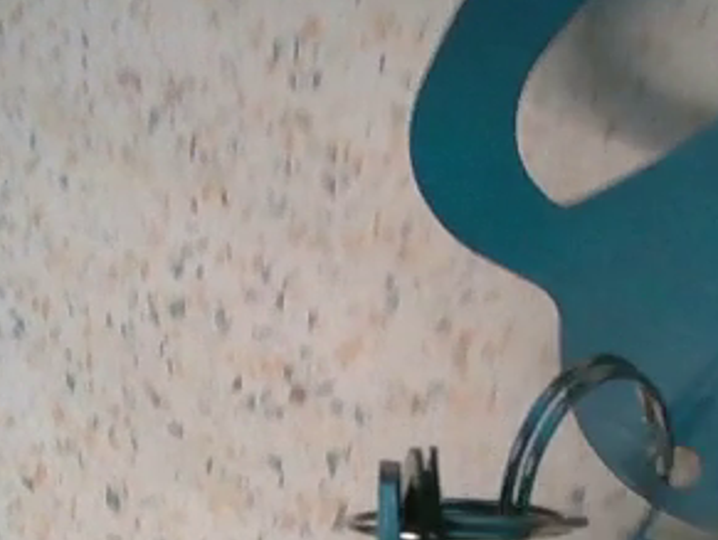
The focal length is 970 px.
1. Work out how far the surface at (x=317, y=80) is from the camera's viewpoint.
about 166 mm
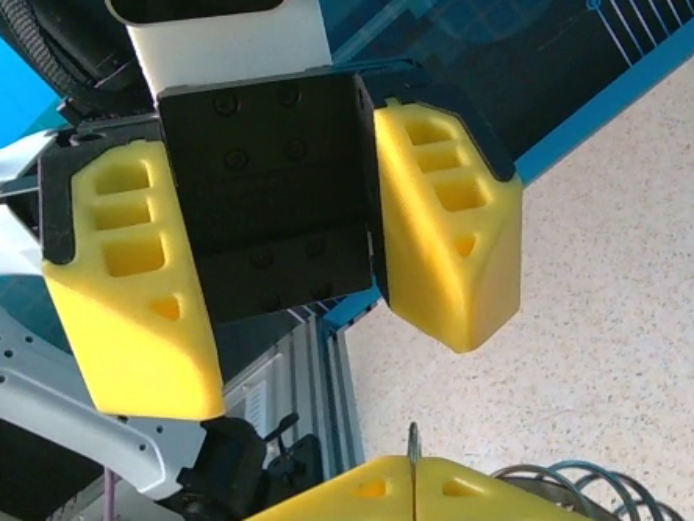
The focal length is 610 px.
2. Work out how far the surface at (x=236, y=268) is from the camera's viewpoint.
about 180 mm
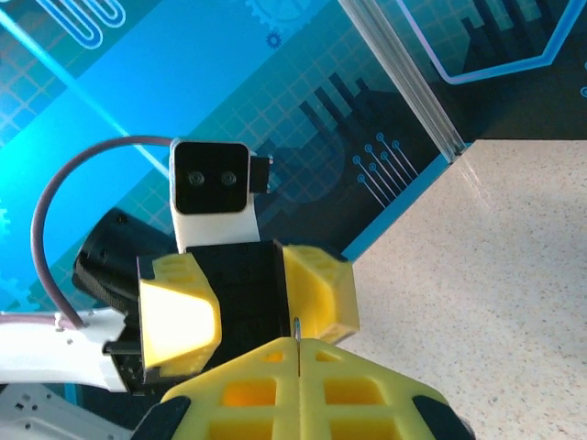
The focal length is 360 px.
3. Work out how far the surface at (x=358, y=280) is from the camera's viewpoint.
about 695 mm
